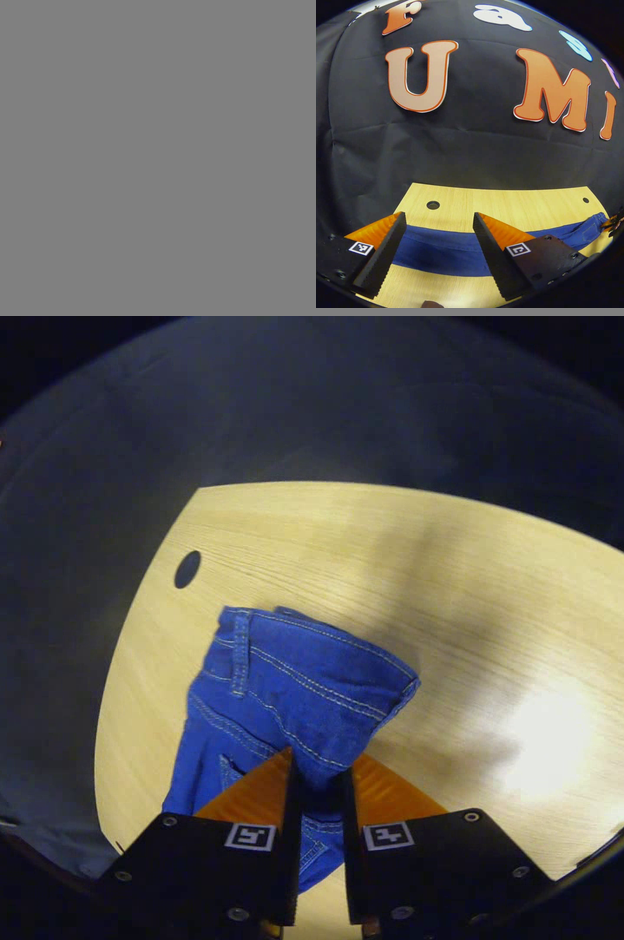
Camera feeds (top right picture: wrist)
Point (534, 161) lies at roughly 55.3 cm from the camera.
The wooden table at pixel (509, 201) lies at roughly 56.9 cm from the camera.
Point (397, 225) lies at roughly 9.9 cm from the camera.
